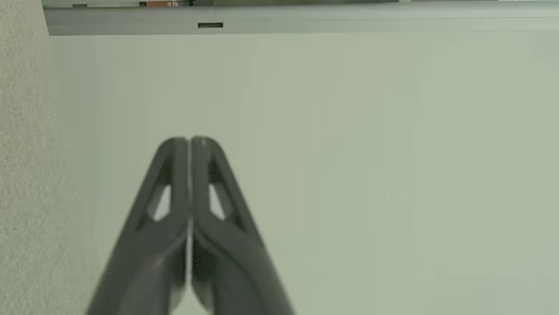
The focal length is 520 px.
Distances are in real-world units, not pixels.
Tell me the distance between the point at column 425, row 165 and the point at column 219, row 48.
Approx. 13.8 inches.
Quick one: depth of the point at column 432, row 188?
Approx. 33.1 inches.
Tell me the distance between the camera and the point at column 198, row 80.
Approx. 28.1 inches.
Camera-to-point at column 461, row 281 range?
Approx. 38.6 inches.
Which of these is closer to the viewer: the point at column 340, row 196 or the point at column 219, row 48?
The point at column 219, row 48.
